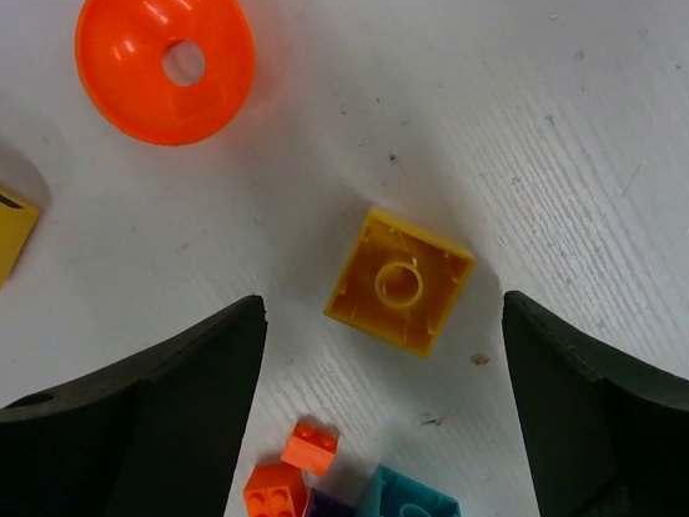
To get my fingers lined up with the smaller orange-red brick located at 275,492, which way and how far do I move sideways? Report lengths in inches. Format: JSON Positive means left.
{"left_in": 1.4}

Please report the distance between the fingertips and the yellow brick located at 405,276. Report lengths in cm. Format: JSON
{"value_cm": 1.6}

